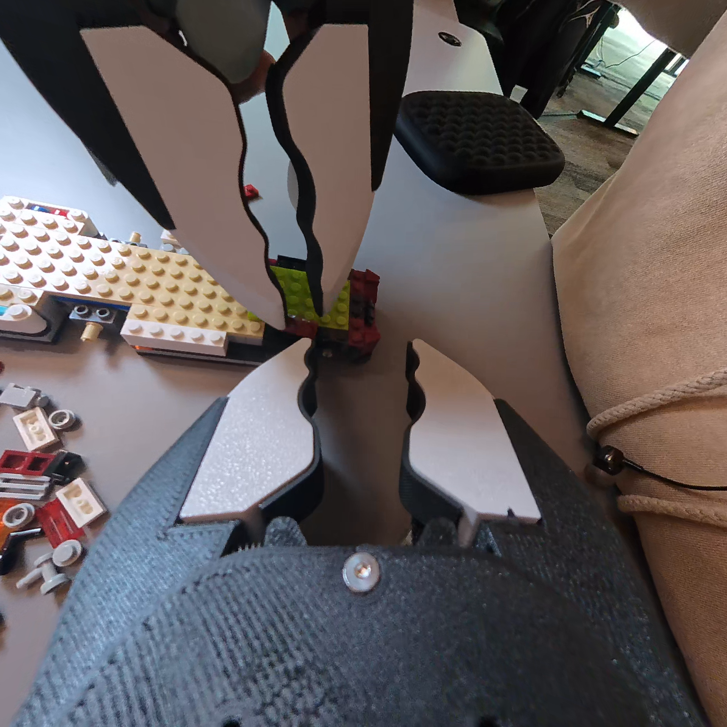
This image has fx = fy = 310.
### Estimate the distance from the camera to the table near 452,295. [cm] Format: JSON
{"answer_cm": 21.5}

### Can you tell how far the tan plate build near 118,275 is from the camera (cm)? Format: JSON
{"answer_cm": 13.9}

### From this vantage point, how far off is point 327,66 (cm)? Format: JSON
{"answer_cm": 8.3}

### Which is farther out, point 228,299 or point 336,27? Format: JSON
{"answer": "point 228,299"}

